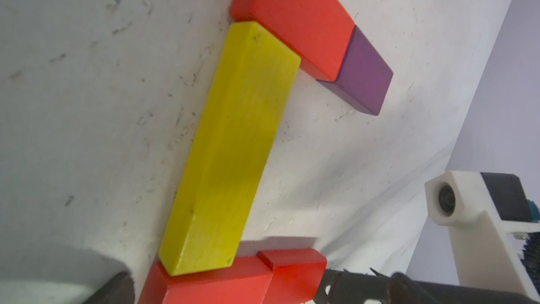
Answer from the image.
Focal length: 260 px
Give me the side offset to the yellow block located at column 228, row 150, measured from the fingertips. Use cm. 1.3 cm left.
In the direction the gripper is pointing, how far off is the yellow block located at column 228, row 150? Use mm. Approximately 20 mm.
